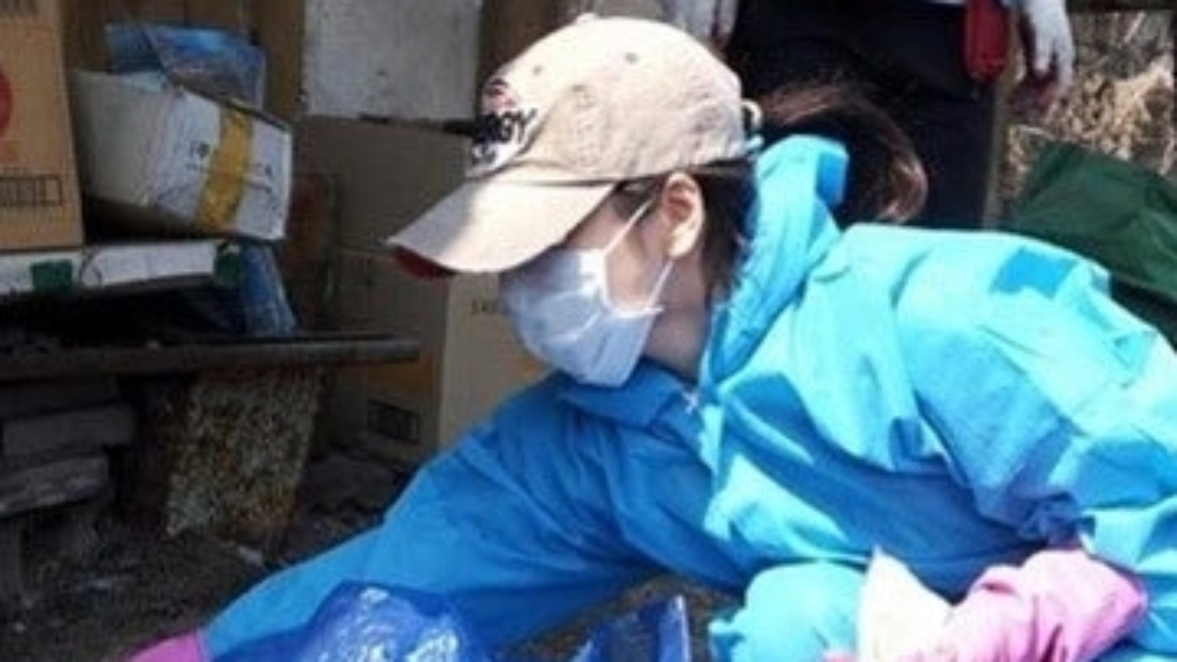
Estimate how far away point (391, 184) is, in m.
4.18
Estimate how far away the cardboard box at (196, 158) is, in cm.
342.8
